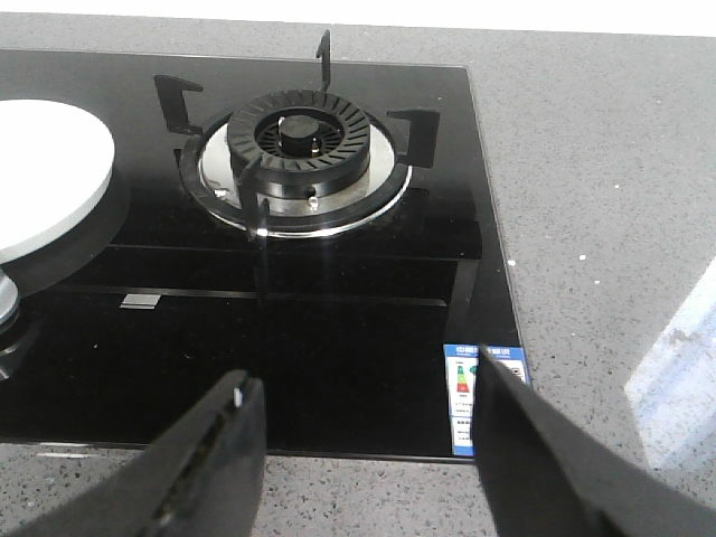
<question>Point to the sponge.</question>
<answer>I don't see any sponge in this image.</answer>
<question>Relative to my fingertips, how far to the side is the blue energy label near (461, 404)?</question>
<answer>Something like 53 millimetres to the right.</answer>
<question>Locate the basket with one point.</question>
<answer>No basket in view, so I can't say.</answer>
